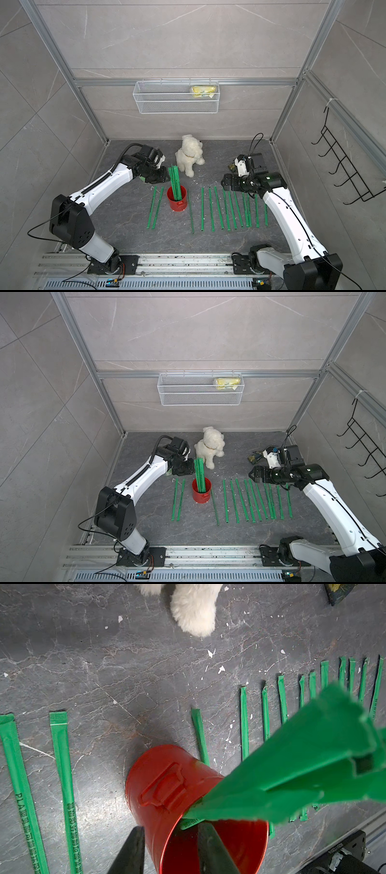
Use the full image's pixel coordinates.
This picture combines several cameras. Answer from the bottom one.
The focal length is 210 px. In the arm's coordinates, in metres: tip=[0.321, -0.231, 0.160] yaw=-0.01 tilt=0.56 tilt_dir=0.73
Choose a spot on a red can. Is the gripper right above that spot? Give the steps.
Red can: pixel (159, 801)
Going straight down, the gripper lands at: (116, 759)
Offset right in the image ≈ 0.014 m
Offset up in the image ≈ -0.010 m
Image right, in the arm's axes = (cos(yaw), sin(yaw)) = (cos(-0.01), sin(-0.01)) = (1.000, -0.010)
Image up, in the arm's axes = (-sin(yaw), cos(yaw)) = (0.010, 1.000)
Move = offset right × image right + offset up × image up = 0.014 × (1.000, -0.010) + (-0.010) × (0.010, 1.000) = (0.014, -0.010) m
Target = tip + move = (0.321, -0.231) + (0.014, -0.010) = (0.335, -0.241) m
Distance to move = √(0.014² + (-0.010)²) = 0.017 m
Lined up (within 0.02 m)? 0.017 < 0.02, so yes
